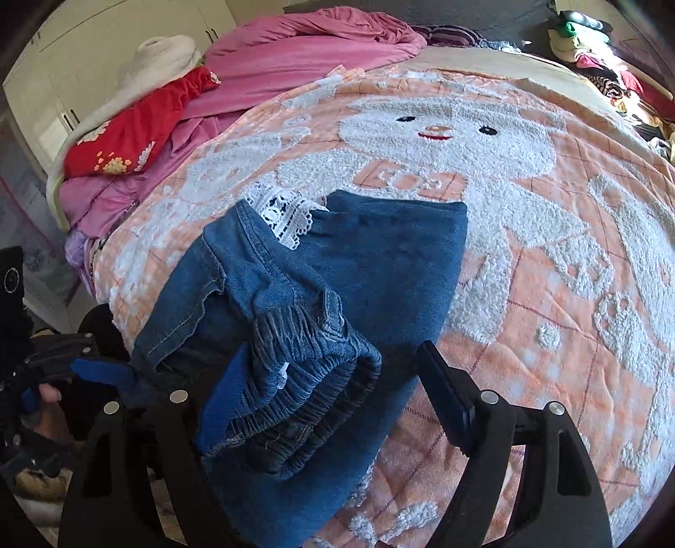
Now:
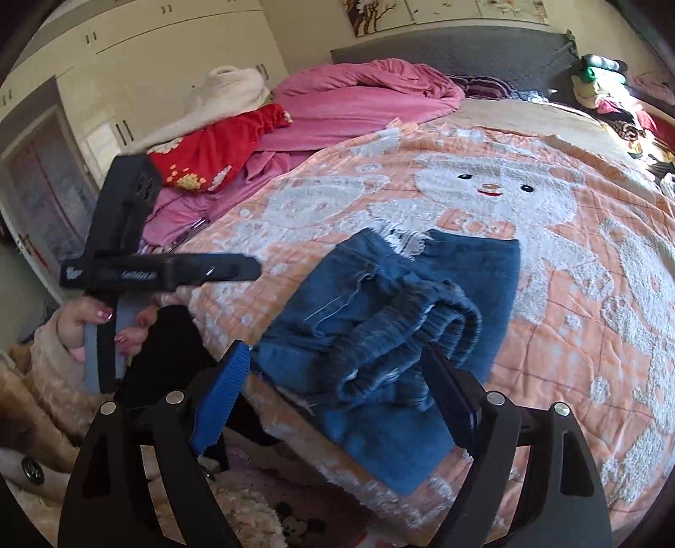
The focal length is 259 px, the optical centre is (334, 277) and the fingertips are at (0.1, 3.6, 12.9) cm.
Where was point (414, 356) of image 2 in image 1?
[268, 422]
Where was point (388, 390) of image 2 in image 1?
[239, 451]
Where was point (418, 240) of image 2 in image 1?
[306, 213]
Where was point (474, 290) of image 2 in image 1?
[381, 294]
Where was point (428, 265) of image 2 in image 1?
[317, 250]
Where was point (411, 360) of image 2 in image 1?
[262, 426]
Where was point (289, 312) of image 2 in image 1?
[144, 333]
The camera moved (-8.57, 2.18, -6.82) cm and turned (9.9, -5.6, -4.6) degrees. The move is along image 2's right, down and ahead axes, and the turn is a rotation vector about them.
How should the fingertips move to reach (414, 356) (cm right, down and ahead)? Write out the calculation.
Same point in image 1: (268, 422)
Lens distortion: too large to triangulate
Depth by eye ≈ 16.0 cm
Right of the camera ≈ 5.3 cm
Down from the camera ≈ 5.2 cm
Offset = (right, down, depth) - fingertips = (5.3, 5.2, 16.0) - (0.1, 3.6, 12.9) = (5.2, 1.6, 3.1) cm
Would the fingertips close on that exact spot? no
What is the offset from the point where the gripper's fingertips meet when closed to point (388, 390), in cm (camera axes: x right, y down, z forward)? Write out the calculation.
Same point in image 1: (239, 451)
Lens distortion: too large to triangulate
Depth by eye ≈ 16.6 cm
Right of the camera ≈ 3.7 cm
Down from the camera ≈ 7.9 cm
Offset = (right, down, depth) - fingertips = (3.7, 7.9, 16.6) - (0.1, 3.6, 12.9) = (3.6, 4.3, 3.7) cm
Would the fingertips close on that exact spot? no
